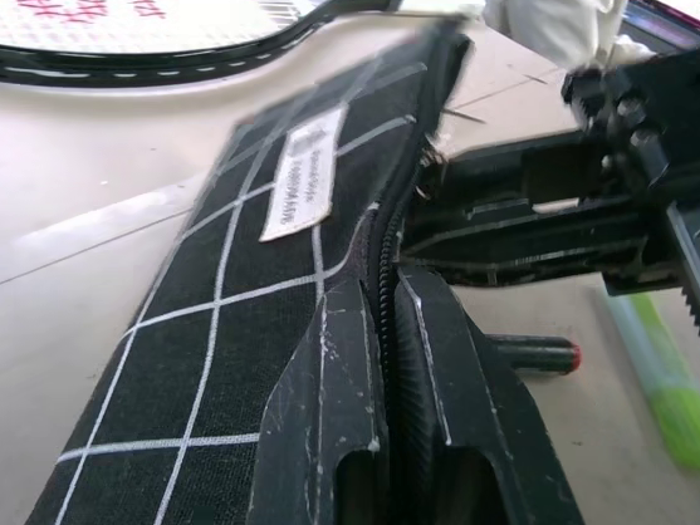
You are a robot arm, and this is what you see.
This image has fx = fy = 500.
measured depth of the spot at (88,245) = 20 centimetres
viewer distance to the spot at (131,148) = 26 centimetres
the spot at (323,362) depth estimate = 6 centimetres
depth order the spot at (419,6) vs the spot at (275,292) - farther = the spot at (419,6)
the spot at (557,142) z-depth = 15 centimetres
camera-to-spot at (82,513) distance = 11 centimetres
